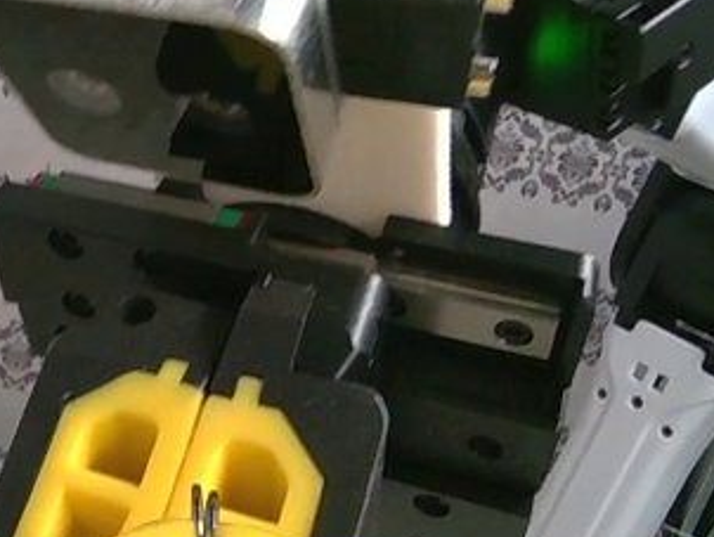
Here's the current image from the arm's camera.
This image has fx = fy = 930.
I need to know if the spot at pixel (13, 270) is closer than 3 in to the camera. Nope
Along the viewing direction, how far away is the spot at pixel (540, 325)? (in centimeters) 15.3 cm
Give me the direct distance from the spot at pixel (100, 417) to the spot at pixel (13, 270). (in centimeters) 4.3 cm
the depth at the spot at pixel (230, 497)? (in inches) 5.3 in
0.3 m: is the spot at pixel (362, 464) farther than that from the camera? Nope
